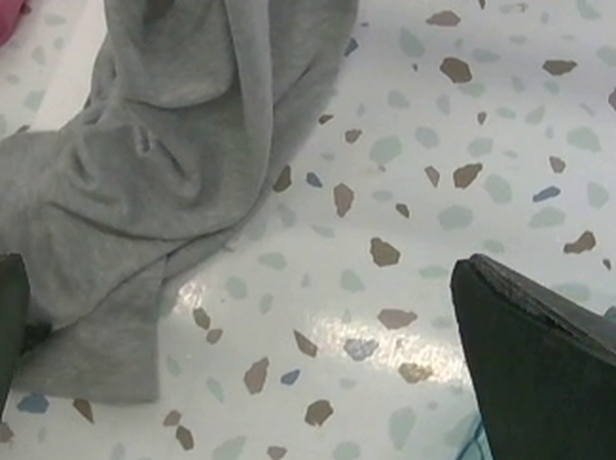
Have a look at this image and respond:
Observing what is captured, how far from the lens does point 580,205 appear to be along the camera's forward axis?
0.443 metres

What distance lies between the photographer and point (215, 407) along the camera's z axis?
0.421 metres

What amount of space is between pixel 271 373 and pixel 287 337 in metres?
0.022

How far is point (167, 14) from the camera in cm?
32.4

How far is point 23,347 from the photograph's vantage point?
42.5 centimetres

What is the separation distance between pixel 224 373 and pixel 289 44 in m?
0.190

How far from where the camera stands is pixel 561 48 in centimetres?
47.3

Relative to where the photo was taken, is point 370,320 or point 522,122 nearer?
point 370,320

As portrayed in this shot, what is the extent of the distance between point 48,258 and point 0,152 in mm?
98

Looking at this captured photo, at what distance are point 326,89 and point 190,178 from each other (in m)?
0.109

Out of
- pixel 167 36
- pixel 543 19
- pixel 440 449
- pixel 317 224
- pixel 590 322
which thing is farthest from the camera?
pixel 543 19

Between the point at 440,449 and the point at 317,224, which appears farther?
the point at 317,224

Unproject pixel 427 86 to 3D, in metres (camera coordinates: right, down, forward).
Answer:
(0.074, -0.091, 0.472)

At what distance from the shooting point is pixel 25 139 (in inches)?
17.78

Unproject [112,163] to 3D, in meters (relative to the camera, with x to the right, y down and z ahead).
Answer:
(-0.108, -0.037, 0.404)

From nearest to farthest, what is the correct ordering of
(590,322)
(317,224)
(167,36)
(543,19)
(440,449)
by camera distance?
1. (590,322)
2. (167,36)
3. (440,449)
4. (317,224)
5. (543,19)

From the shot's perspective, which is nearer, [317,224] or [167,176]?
[167,176]

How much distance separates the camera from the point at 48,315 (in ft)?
1.354

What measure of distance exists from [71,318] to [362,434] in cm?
17.3

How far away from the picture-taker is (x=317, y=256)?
1.454ft

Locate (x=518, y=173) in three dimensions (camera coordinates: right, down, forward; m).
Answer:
(0.123, -0.034, 0.451)

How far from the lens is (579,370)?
0.100 meters

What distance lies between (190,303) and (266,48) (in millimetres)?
169
